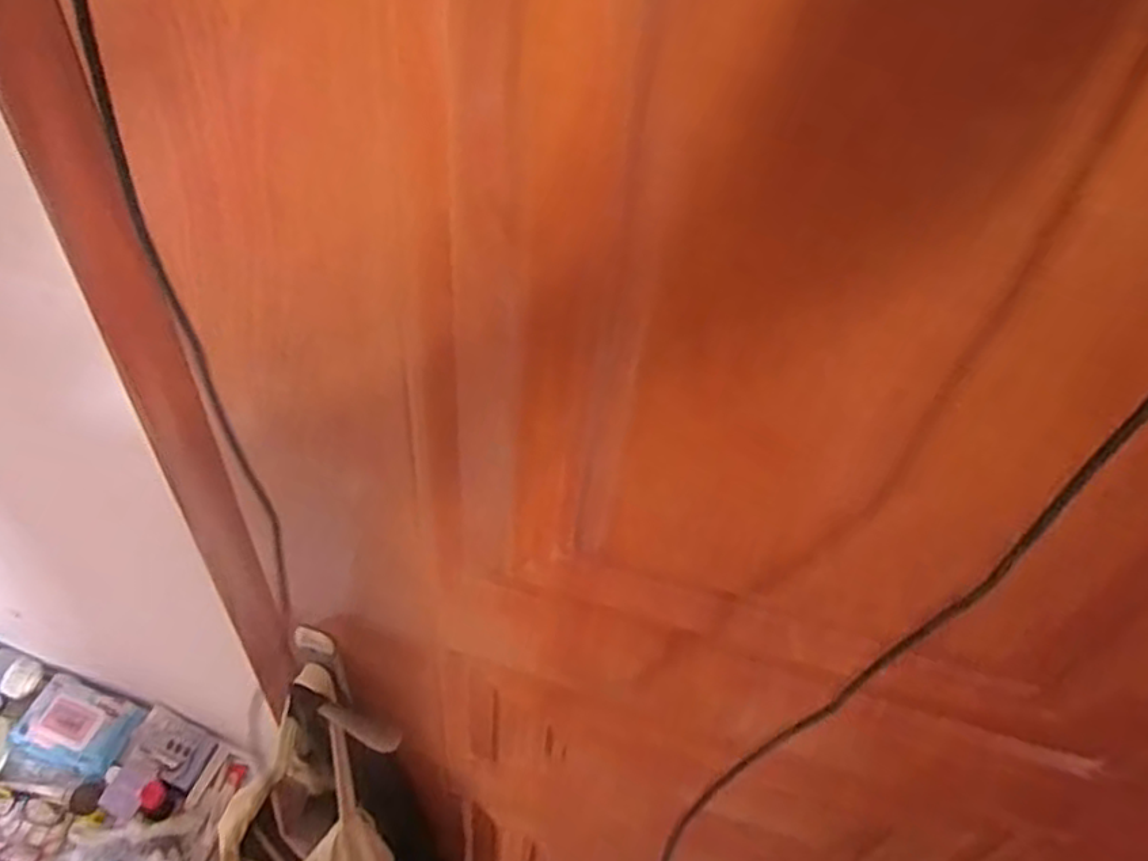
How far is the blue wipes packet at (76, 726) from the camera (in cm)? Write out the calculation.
Opposite edges: (22, 715), (121, 756)
Actual span ≈ 16.0 cm
Span in the image = sqrt((121 - 22)^2 + (756 - 715)^2) = 107 px
Focal length ≈ 800 px
Distance from the camera = focal length * actual span / span in the image = 800 * 16.0 / 107 = 119.6 cm
